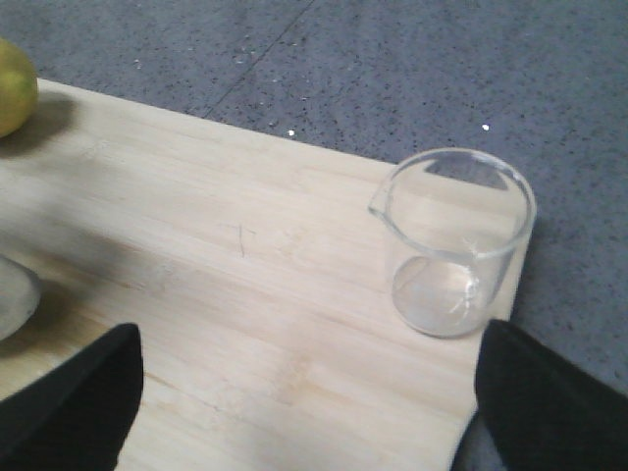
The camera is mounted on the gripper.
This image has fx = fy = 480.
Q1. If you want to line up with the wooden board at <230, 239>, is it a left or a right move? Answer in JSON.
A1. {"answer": "left"}

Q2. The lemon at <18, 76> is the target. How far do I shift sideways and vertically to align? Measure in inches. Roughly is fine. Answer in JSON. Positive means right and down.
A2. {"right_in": -7, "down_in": -2}

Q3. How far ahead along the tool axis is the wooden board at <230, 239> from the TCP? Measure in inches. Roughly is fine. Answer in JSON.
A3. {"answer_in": 5}

